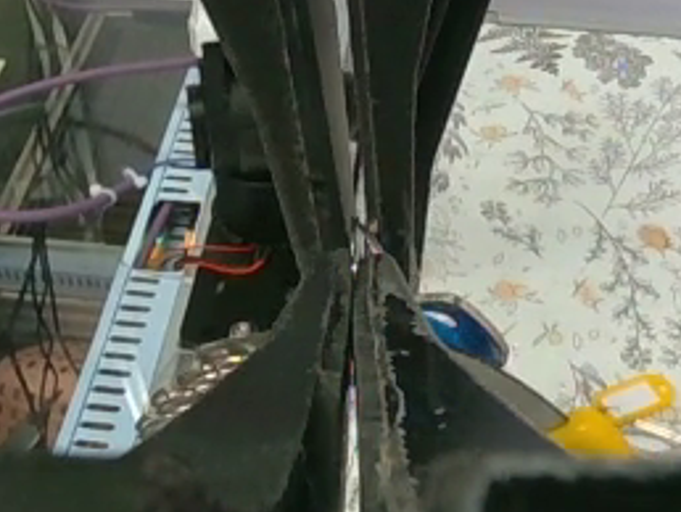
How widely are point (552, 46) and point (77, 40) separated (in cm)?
36.0

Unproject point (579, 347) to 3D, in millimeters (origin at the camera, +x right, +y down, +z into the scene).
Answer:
(134, 50, 587)

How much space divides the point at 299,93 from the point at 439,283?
1.525 feet

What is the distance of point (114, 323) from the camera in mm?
592

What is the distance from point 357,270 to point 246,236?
482 mm

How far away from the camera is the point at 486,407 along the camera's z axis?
0.297 ft

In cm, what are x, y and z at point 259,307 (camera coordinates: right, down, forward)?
(-4.5, 2.8, 59.4)

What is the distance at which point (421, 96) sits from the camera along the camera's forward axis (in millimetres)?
185

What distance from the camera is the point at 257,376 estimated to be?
98mm

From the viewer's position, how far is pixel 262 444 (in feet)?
0.268

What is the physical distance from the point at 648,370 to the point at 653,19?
38.4 centimetres

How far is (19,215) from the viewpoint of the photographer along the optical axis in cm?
62.8

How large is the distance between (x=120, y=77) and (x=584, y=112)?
334 mm

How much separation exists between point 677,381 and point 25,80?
487 millimetres

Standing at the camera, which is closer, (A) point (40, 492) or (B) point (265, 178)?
(A) point (40, 492)

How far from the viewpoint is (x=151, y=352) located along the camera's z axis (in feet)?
1.903

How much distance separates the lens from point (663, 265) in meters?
0.625

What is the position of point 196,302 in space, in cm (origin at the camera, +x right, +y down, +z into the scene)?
(-8.2, 2.5, 59.9)

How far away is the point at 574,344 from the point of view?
58.6cm
